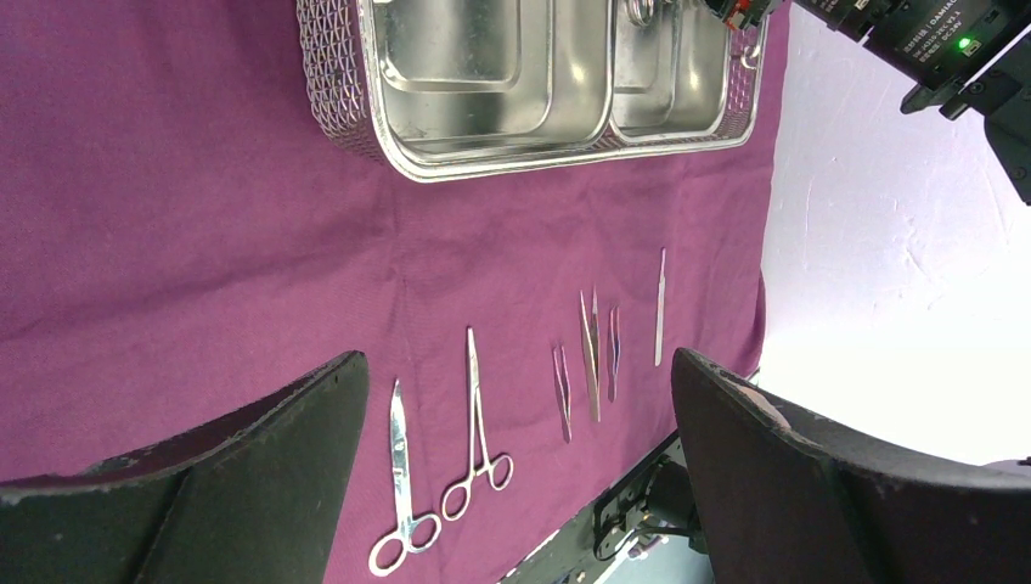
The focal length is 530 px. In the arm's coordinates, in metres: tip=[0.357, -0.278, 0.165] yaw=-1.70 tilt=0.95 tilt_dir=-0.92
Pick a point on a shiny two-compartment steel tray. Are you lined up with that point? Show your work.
Shiny two-compartment steel tray: pixel (467, 88)
Spot straight below the gripper: (297, 274)
Gap right in the image ≈ 0.099 m
Gap up in the image ≈ 0.090 m
Image right, in the arm's axes = (cos(yaw), sin(yaw)) = (cos(-1.70), sin(-1.70)) = (-0.129, -0.992)
Image up, in the arm's axes = (-sin(yaw), cos(yaw)) = (0.992, -0.129)
Move = gap right × image right + gap up × image up = 0.099 × (-0.129, -0.992) + 0.090 × (0.992, -0.129) = (0.077, -0.110) m
New position = tip + move = (0.357, -0.278) + (0.077, -0.110) = (0.434, -0.388) m
Length of the move = √(0.077² + (-0.110)²) = 0.134 m
Lined up (within 0.02 m)? 0.134 ≥ 0.02, so no
